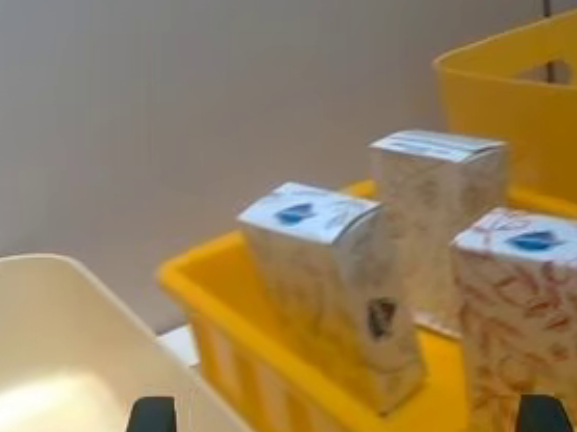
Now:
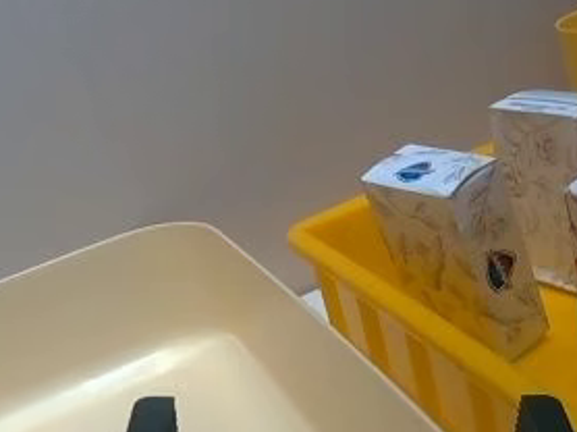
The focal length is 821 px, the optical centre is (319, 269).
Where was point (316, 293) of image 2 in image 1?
[180, 336]
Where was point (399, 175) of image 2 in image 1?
[279, 217]
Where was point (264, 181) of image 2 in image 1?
[132, 212]
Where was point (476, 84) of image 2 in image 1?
[354, 118]
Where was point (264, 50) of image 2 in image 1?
[136, 74]
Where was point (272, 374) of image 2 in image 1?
hidden
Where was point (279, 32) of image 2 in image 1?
[152, 55]
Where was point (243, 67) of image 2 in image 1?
[113, 91]
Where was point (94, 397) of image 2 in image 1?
out of view
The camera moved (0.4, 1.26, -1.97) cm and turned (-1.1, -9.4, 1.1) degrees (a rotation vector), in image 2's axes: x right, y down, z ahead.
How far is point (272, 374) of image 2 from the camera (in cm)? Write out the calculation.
In image 1: hidden, so can't triangulate
Estimated depth ~ 41.9 cm
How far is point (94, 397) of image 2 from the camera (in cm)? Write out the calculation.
In image 1: out of view, so can't triangulate
Estimated depth ~ 46.5 cm
